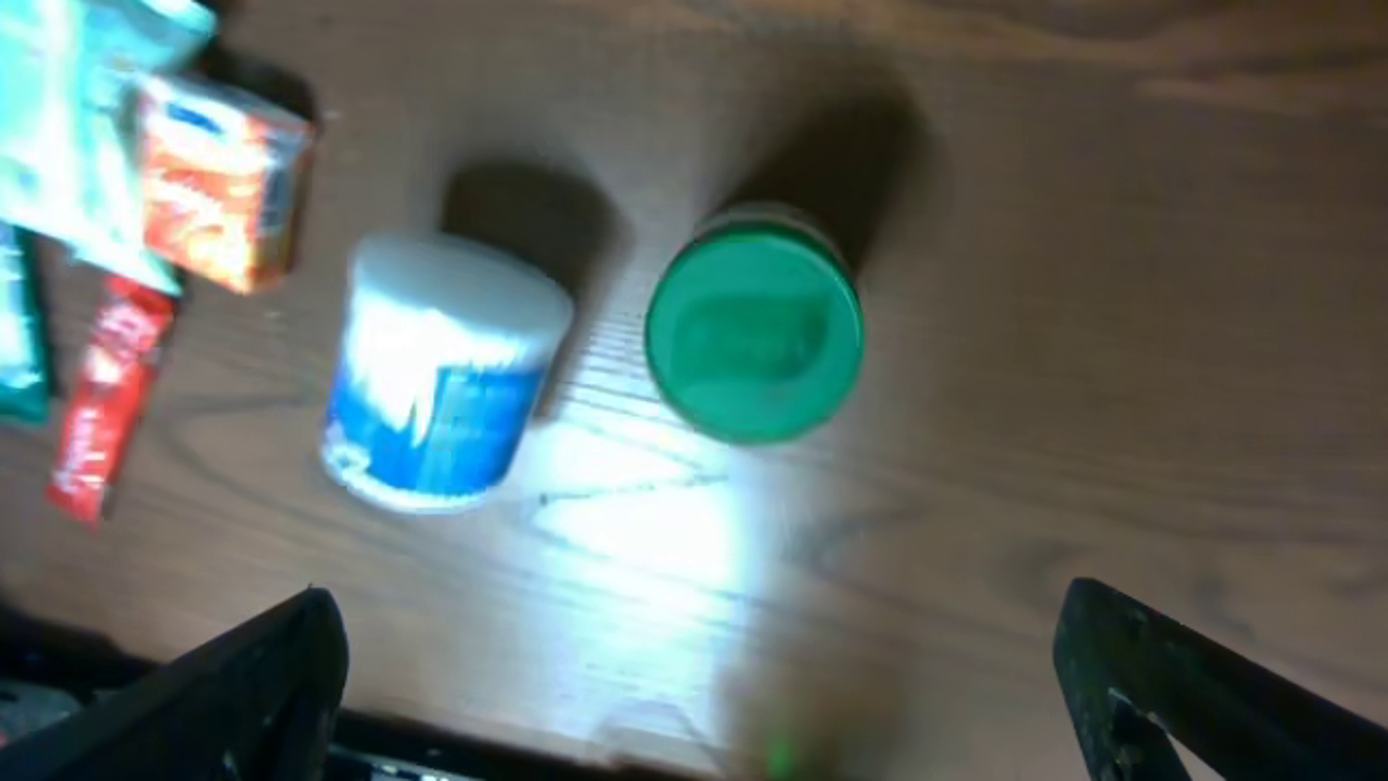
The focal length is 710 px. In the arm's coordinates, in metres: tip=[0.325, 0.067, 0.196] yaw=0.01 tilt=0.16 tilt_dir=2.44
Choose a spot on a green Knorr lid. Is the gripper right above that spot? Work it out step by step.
Green Knorr lid: at (753, 317)
Going straight down, the gripper lands at: (739, 372)
Gap right in the picture ≈ 0.004 m
Gap up in the picture ≈ 0.017 m
Picture right, in the arm's axes = (cos(yaw), sin(yaw)) = (cos(0.01), sin(0.01)) = (1.000, 0.010)
Picture up, in the arm's axes = (-sin(yaw), cos(yaw)) = (-0.010, 1.000)
Move = gap right × picture right + gap up × picture up = 0.004 × (1.000, 0.010) + 0.017 × (-0.010, 1.000) = (0.004, 0.017) m
New position = tip + move = (0.325, 0.067) + (0.004, 0.017) = (0.329, 0.084) m
Length of the move = √(0.004² + 0.017²) = 0.017 m
Lined up (within 0.02 m)? 0.017 < 0.02, so yes
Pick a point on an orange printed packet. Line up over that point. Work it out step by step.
Orange printed packet: at (224, 142)
Going straight down, the gripper lands at: (739, 372)
Gap right in the picture ≈ -0.201 m
Gap up in the picture ≈ 0.067 m
Picture right, in the arm's axes = (cos(yaw), sin(yaw)) = (cos(0.01), sin(0.01)) = (1.000, 0.010)
Picture up, in the arm's axes = (-sin(yaw), cos(yaw)) = (-0.010, 1.000)
Move = gap right × picture right + gap up × picture up = -0.201 × (1.000, 0.010) + 0.067 × (-0.010, 1.000) = (-0.202, 0.065) m
New position = tip + move = (0.325, 0.067) + (-0.202, 0.065) = (0.123, 0.132) m
Length of the move = √((-0.202)² + 0.065²) = 0.212 m
Lined up before moving (within 0.02 m)? 0.212 ≥ 0.02, so no
